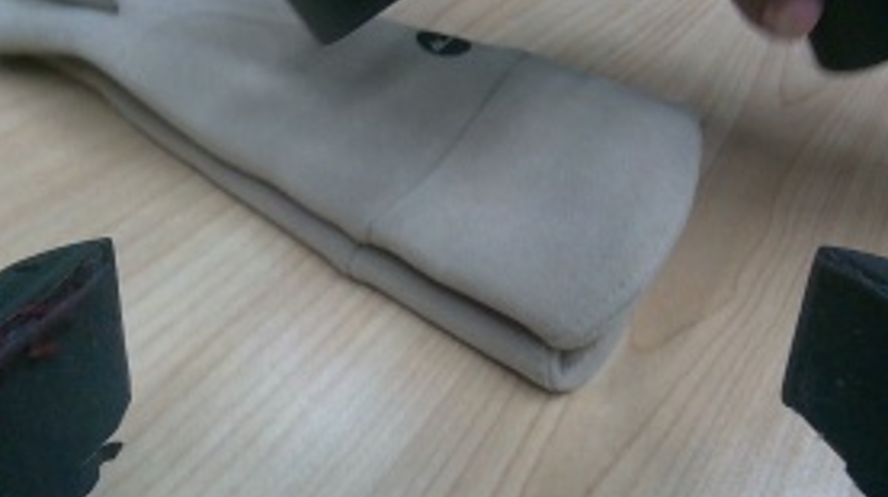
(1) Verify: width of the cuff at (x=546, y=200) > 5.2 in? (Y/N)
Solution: N
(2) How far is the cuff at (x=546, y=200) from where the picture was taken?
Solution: About 6.4 in.
